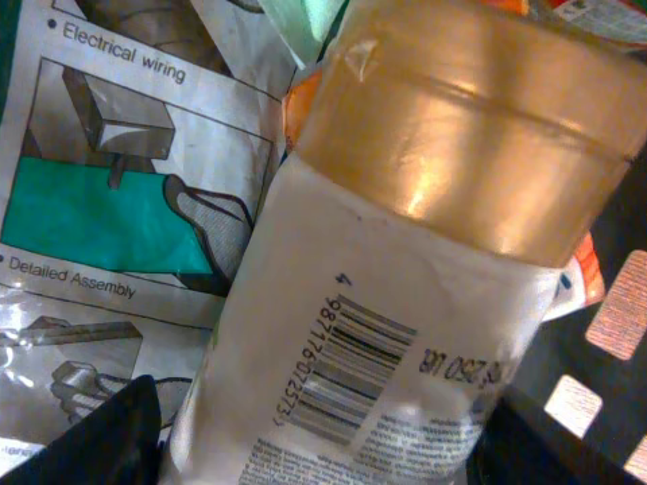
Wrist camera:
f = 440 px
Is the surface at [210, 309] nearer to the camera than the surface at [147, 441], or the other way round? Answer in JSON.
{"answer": "surface at [147, 441]"}

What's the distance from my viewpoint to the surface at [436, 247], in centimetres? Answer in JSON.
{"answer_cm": 6.2}

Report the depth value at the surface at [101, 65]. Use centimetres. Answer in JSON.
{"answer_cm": 8.4}

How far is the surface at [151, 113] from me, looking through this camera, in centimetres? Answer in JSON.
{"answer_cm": 8.8}

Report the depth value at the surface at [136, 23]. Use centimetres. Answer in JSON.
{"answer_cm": 8.3}

